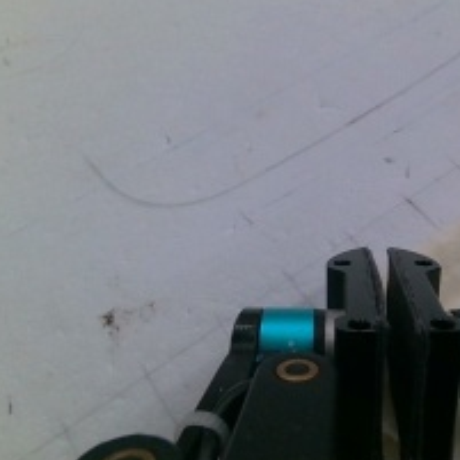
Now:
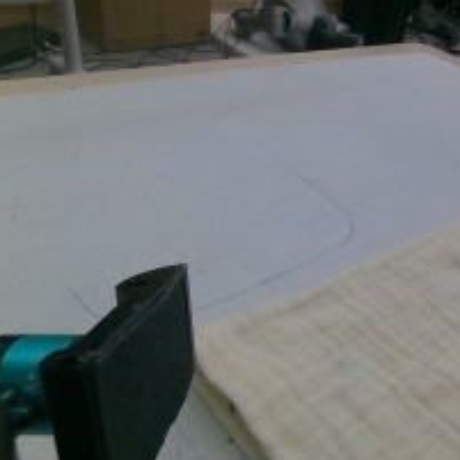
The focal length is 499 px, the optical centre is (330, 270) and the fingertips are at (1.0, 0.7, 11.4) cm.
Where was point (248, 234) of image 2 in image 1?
[325, 50]
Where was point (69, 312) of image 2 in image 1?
[87, 192]
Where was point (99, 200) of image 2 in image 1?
[115, 24]
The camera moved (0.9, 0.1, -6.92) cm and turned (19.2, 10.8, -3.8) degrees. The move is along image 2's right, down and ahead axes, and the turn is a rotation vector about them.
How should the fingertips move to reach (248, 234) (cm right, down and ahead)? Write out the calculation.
In image 1: (325, 50)
Lens distortion: small
Corrected for the turn = (325, 50) rotated by (-19.2, -10.8, 3.8) degrees = (242, 225)
Parallax in y = 225 - 234 = -9 px, too small to triangulate
Depth by eye ≈ 25.1 cm
Right of the camera = (x - centre x) × depth / focal length = (248 - 330) × 25.1 / 499 = -4.1 cm
Down from the camera = (y - centre y) × depth / focal length = (234 - 270) × 25.1 / 499 = -1.8 cm
From the fingertips = (right, down, depth) - fingertips = (-4.1, -1.8, 25.1) - (1.0, 0.7, 11.4) = (-5.1, -2.5, 13.7) cm
Between the fingers? no
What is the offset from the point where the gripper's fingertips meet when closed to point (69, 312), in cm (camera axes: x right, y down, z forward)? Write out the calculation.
In image 1: (87, 192)
Lens distortion: small
Corrected for the turn = (87, 192) rotated by (-19.2, -10.8, 3.8) degrees = (-42, 341)
Parallax in x = -42 - 69 = -111 px
Pixels from centre = -42 - 330 = -372 px
Depth = (focal length × move right - pixels from centre × move ahead) / parallax = (499 × 0.9 - (-372) × (-6.92)) / (-111) = (449.1 - 2574.24) / (-111) = -2125.14 / (-111) = 19.1 cm
Right of the camera = (x - centre x) × depth / focal length = (69 - 330) × 19.1 / 499 = -10.0 cm
Down from the camera = (y - centre y) × depth / focal length = (312 - 270) × 19.1 / 499 = 1.6 cm
From the fingertips = (right, down, depth) - fingertips = (-10.0, 1.6, 19.1) - (1.0, 0.7, 11.4) = (-11.0, 0.9, 7.7) cm
Between the fingers? no
